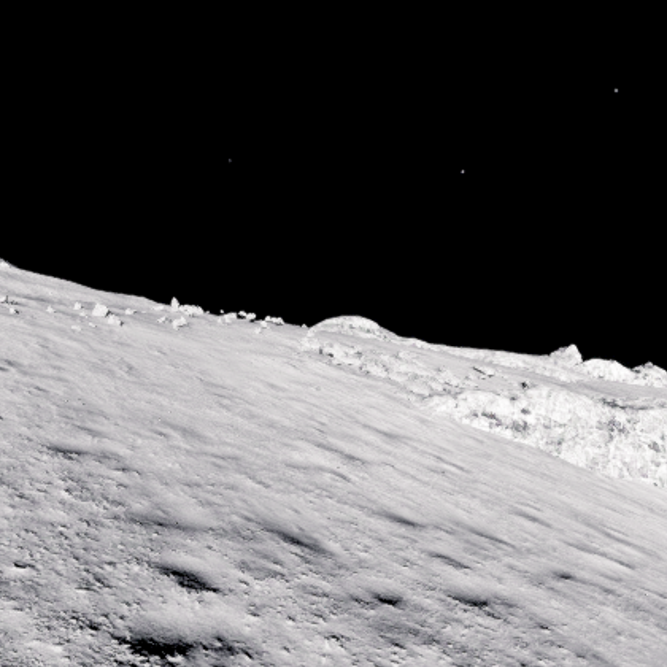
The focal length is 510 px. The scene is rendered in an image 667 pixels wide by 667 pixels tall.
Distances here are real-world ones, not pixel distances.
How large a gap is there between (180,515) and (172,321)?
56.2 feet

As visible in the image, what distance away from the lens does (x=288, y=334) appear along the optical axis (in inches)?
1027

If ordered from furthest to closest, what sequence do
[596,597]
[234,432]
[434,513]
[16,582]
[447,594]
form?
[234,432] > [434,513] > [596,597] > [447,594] > [16,582]

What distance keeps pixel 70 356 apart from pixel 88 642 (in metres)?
10.4

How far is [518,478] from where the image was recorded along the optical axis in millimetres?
14159

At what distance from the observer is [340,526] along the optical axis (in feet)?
25.7

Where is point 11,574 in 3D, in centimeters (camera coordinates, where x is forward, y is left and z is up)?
(448, 269, -199)

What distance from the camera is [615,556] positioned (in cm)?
1060

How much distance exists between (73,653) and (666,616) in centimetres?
853

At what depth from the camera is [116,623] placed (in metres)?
4.30

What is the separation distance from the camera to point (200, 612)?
189 inches

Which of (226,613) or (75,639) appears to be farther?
(226,613)

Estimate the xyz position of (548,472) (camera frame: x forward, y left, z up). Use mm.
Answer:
(15847, -6413, -4064)

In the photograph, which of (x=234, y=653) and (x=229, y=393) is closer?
(x=234, y=653)

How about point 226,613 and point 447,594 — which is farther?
point 447,594

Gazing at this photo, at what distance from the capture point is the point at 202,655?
4268 millimetres

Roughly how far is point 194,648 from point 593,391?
101 feet

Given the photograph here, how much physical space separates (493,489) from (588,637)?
5.75m

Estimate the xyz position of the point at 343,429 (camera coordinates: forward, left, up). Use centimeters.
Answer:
(1378, -26, -247)

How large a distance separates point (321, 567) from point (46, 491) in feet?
10.9

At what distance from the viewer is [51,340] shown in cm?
1405

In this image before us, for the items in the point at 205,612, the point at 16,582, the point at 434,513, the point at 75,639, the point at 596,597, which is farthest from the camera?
the point at 434,513

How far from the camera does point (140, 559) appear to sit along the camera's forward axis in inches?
210
